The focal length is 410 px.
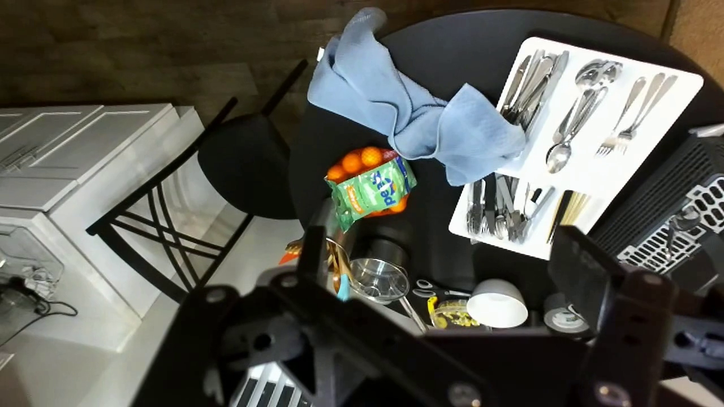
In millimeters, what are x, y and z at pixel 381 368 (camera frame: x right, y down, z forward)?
(3, 31, 79)

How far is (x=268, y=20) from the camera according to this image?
149.2 cm

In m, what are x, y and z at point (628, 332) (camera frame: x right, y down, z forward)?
(0.056, 0.027, 0.089)

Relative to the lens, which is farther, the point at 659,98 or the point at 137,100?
the point at 137,100

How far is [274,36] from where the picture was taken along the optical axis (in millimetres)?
1528

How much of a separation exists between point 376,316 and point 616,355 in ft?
0.157

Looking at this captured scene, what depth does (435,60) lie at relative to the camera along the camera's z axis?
625 mm

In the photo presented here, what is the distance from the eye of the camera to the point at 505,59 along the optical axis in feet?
1.967

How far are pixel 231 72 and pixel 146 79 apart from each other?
1.439 feet

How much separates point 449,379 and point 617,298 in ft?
0.201

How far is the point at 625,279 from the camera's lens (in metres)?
0.124

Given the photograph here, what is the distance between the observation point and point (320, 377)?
98mm

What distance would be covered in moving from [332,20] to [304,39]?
136 mm

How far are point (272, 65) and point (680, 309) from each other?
1.664m

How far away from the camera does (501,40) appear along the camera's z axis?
1.909 ft

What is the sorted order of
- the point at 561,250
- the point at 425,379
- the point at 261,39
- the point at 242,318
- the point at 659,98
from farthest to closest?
the point at 261,39 → the point at 659,98 → the point at 561,250 → the point at 242,318 → the point at 425,379

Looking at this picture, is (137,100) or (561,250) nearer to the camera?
(561,250)

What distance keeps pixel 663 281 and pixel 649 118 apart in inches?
22.88

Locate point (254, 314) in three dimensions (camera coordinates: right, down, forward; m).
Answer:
(-0.029, 0.029, 0.111)

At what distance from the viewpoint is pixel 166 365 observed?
0.084m

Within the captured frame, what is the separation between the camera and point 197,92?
70.86 inches

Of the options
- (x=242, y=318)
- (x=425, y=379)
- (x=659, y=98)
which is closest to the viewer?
(x=425, y=379)
